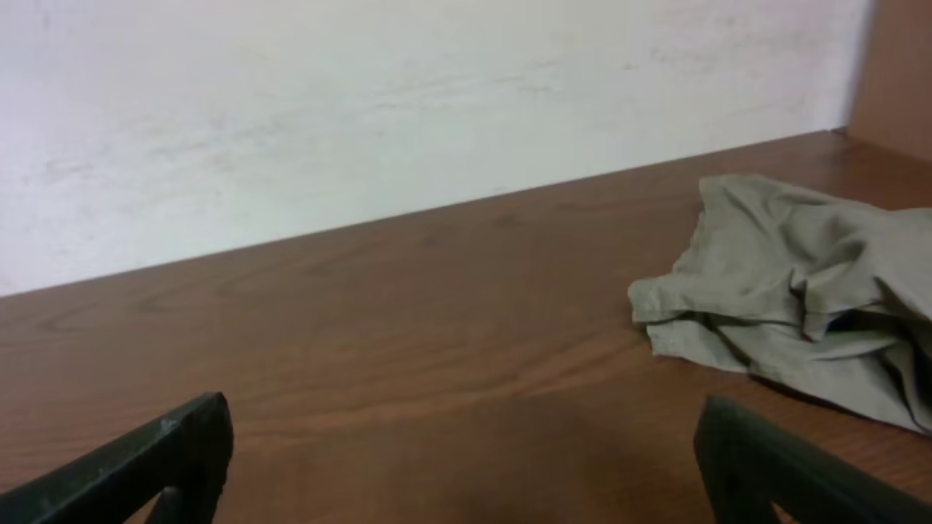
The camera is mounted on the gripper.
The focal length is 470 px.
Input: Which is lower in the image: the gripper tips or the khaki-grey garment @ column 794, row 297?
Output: The gripper tips are lower in the image.
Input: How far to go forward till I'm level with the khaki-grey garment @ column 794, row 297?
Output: 16.9 cm.
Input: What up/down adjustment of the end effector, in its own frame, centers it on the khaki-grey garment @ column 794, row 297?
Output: Shift 6.2 cm down.
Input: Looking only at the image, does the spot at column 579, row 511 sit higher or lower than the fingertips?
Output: In the image, the spot at column 579, row 511 appears lower than the fingertips.
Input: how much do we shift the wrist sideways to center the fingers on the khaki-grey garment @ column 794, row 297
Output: Looks like 19.3 cm to the right.
